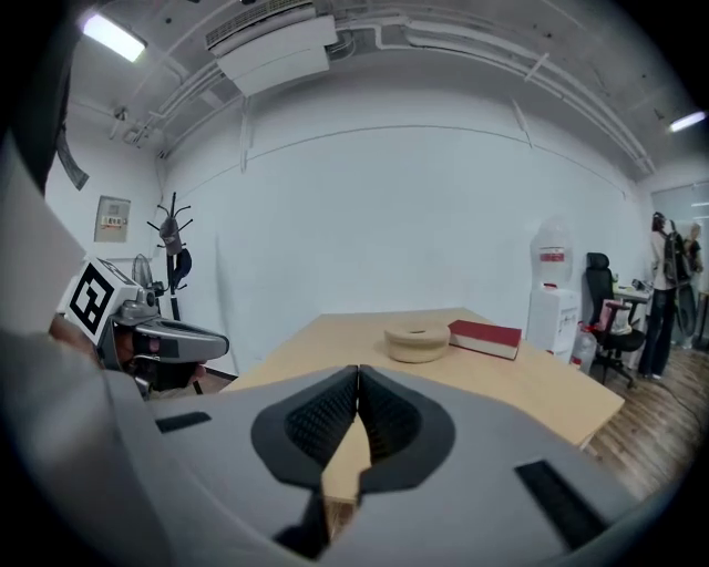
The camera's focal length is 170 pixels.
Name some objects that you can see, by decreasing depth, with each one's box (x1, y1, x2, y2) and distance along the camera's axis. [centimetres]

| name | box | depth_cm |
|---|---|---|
| beige round bowl | [384, 322, 450, 363] | 47.6 |
| red book | [449, 320, 522, 360] | 43.2 |

